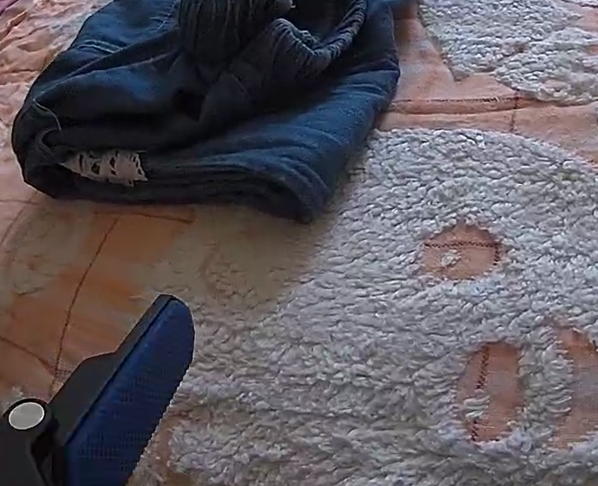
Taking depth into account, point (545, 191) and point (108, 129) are 177mm apart.
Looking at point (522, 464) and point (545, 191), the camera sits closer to point (522, 464).
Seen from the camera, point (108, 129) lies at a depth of 219mm.
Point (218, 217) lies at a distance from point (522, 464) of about 141mm.
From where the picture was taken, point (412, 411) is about 139mm away.
